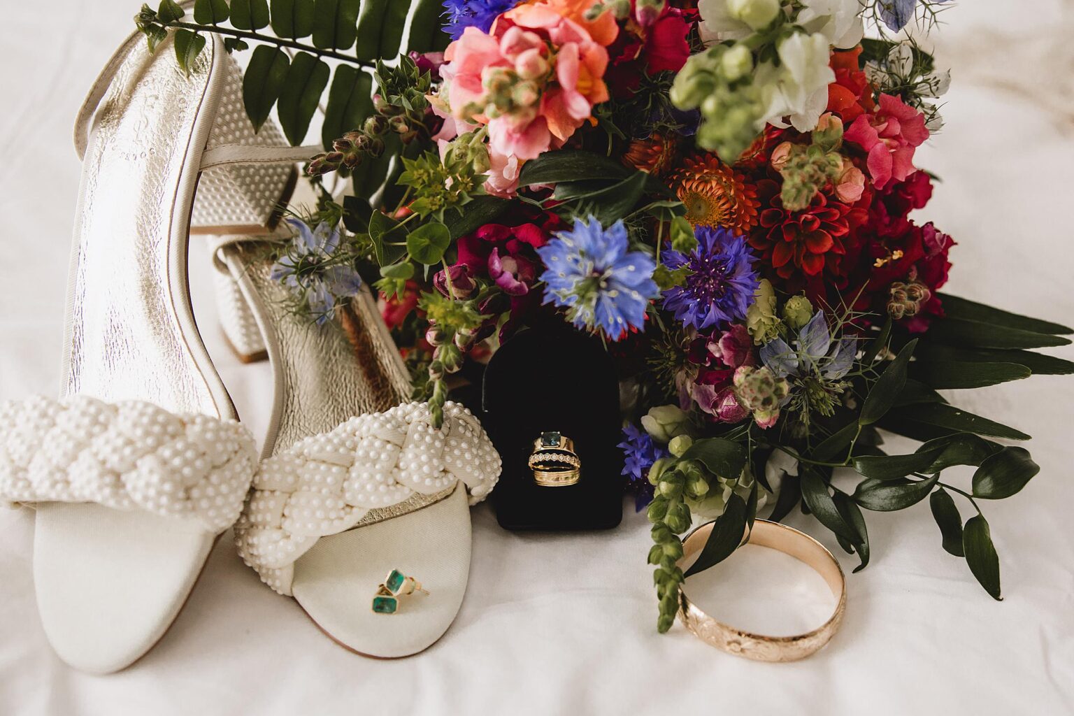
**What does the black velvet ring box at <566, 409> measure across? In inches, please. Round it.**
About 2 in

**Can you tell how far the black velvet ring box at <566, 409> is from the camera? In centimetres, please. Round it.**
About 42 cm

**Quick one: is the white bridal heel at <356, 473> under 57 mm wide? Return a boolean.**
False

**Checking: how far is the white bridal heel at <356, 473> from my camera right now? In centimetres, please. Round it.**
About 40 cm

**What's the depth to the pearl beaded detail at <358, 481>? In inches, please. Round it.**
About 16 in

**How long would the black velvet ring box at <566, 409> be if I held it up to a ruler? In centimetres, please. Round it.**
About 7 cm

